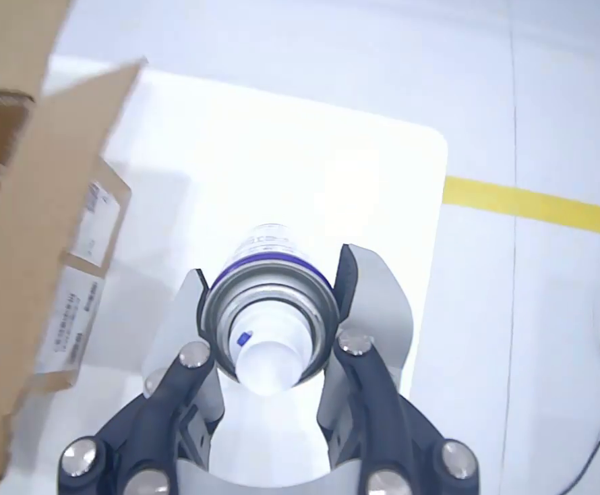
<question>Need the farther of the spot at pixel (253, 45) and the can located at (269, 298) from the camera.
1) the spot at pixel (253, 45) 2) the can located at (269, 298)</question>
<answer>1</answer>
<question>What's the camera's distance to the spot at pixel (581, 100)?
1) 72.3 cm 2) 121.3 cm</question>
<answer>2</answer>
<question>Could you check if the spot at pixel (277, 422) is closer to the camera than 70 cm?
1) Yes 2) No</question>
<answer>1</answer>
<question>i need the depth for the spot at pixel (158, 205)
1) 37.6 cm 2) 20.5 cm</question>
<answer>1</answer>
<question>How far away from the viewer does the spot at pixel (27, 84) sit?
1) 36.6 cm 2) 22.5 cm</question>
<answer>2</answer>
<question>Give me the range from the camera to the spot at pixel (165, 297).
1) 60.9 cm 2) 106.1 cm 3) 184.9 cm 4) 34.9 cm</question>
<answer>4</answer>
